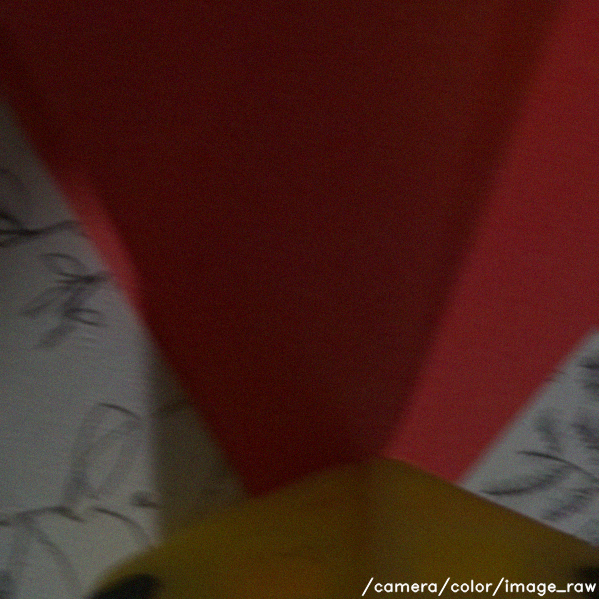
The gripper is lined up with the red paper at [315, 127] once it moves 1 cm left and 5 cm up.
